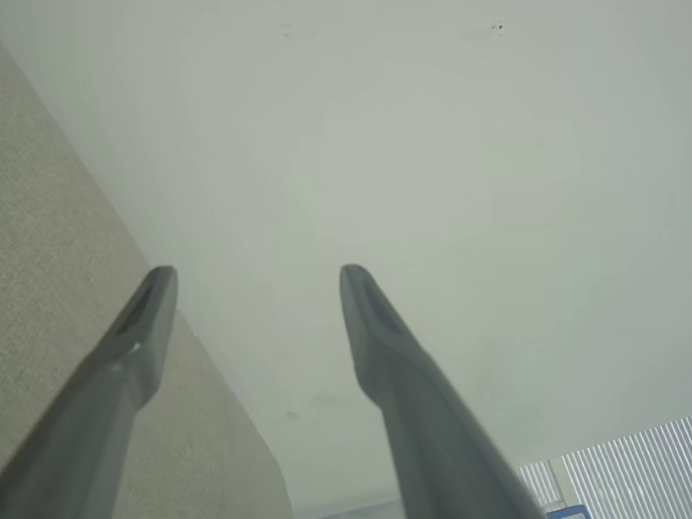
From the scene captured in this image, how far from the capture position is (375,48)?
1.789 ft

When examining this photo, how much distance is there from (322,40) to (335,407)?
742mm

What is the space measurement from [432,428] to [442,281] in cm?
75.7

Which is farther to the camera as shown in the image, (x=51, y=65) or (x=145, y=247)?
(x=145, y=247)

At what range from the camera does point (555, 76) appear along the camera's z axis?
2.093 feet

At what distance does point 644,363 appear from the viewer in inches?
43.15

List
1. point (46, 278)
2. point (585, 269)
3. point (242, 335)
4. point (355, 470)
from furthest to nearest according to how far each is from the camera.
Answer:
point (355, 470) > point (585, 269) > point (242, 335) > point (46, 278)

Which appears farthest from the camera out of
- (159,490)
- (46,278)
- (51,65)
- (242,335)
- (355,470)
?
(355,470)

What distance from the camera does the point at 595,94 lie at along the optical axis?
670mm

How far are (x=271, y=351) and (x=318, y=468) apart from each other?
0.448 meters

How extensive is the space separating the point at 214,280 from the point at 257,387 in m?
0.289

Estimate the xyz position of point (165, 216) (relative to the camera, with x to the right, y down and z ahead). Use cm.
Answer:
(-27.3, -6.5, 58.7)

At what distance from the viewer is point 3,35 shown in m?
0.406

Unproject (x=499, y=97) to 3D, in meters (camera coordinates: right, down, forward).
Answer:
(0.218, -0.235, 0.634)

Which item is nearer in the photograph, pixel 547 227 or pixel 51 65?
pixel 51 65

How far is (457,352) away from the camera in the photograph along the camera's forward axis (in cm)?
93.1

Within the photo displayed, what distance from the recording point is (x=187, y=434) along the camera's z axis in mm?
378

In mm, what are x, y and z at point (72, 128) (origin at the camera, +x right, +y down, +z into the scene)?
(-358, -173, 483)

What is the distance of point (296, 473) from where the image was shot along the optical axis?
3.452 feet

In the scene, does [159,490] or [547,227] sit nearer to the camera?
[159,490]

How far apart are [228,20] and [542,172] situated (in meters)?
0.543

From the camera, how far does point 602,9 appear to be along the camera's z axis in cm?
59.7

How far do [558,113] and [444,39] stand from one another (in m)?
0.229
